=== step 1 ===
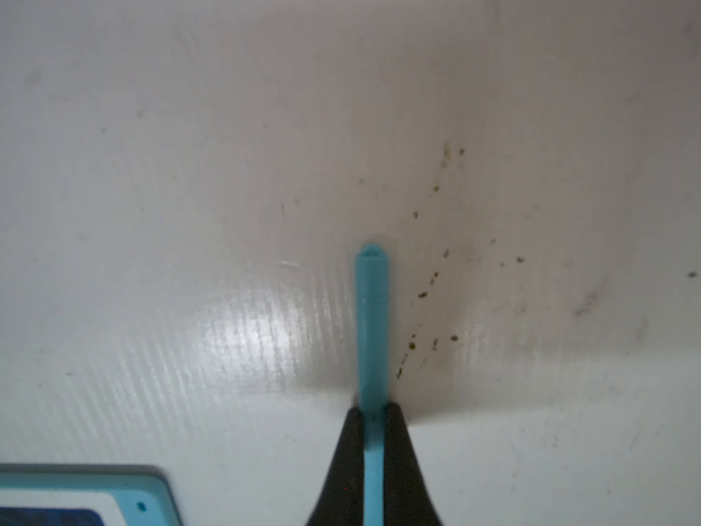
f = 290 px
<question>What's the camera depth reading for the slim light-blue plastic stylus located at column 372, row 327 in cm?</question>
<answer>Approx. 8.2 cm.</answer>
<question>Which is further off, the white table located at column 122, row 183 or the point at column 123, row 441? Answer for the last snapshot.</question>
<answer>The point at column 123, row 441.</answer>
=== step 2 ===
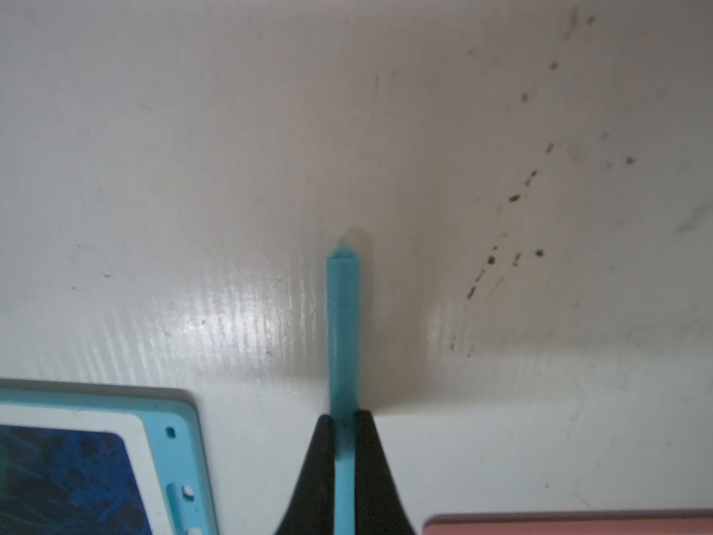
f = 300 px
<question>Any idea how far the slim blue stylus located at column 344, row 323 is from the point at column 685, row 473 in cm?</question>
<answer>Approx. 13.4 cm.</answer>
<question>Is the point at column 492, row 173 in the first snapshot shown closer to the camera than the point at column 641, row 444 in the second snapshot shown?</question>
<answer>Yes.</answer>
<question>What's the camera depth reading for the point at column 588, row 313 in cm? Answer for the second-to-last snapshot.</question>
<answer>Approx. 8.0 cm.</answer>
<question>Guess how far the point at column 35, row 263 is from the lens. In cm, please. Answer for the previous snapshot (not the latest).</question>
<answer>Approx. 8.1 cm.</answer>
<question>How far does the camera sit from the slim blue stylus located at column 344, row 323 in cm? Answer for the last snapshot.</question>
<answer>Approx. 8.3 cm.</answer>
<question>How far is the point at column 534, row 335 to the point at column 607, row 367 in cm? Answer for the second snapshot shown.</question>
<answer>Approx. 2.7 cm.</answer>
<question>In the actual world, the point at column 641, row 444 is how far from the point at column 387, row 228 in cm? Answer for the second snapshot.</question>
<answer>Approx. 11.4 cm.</answer>
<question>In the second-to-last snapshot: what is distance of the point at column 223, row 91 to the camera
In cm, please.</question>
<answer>Approx. 6.6 cm.</answer>
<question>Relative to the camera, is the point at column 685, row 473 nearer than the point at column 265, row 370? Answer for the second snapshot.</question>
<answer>No.</answer>
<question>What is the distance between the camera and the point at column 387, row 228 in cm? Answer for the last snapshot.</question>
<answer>Approx. 7.9 cm.</answer>
